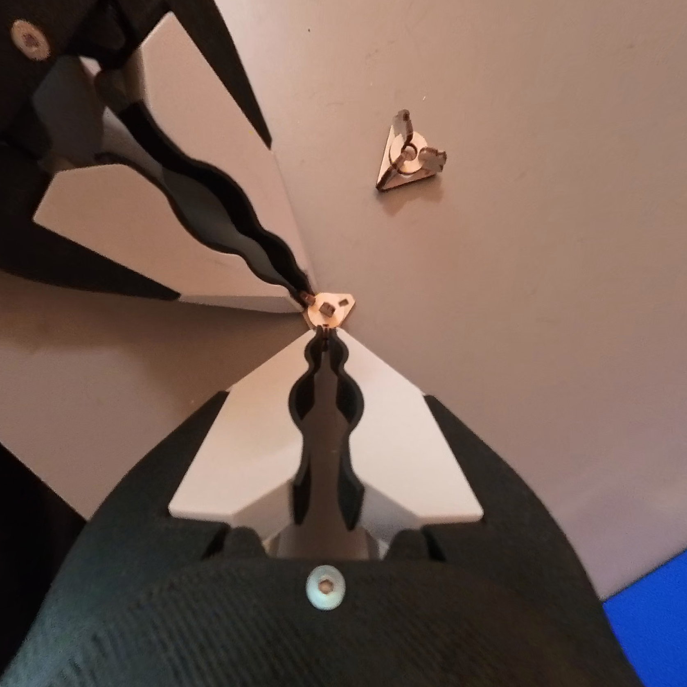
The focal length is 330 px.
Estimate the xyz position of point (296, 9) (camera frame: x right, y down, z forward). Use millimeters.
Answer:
(-22, -148, 154)

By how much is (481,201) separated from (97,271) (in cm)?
16.7

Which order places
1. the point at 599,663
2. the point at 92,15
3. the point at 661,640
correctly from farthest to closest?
1. the point at 661,640
2. the point at 92,15
3. the point at 599,663

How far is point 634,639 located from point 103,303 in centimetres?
33.0

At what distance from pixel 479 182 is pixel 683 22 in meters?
0.115

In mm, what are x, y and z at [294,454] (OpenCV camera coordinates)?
(-12, 26, 74)

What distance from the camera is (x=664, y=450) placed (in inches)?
7.73

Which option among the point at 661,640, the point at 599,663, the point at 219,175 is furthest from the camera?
the point at 661,640

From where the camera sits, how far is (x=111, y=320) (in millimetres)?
160

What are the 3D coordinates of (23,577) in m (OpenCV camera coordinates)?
(-0.179, 0.130, 0.168)

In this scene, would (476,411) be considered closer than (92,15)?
No

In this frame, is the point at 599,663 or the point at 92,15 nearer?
the point at 599,663

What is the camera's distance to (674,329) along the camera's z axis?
18.8 cm

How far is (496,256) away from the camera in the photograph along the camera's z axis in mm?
175

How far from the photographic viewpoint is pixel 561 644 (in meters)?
0.044

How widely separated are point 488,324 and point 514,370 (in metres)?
0.030

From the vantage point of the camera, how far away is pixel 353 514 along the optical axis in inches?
2.97

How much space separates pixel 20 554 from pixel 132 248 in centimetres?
19.9

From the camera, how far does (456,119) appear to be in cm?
16.6

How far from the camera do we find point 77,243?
0.085m

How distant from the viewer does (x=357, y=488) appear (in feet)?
0.228

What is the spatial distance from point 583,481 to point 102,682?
9.17 inches
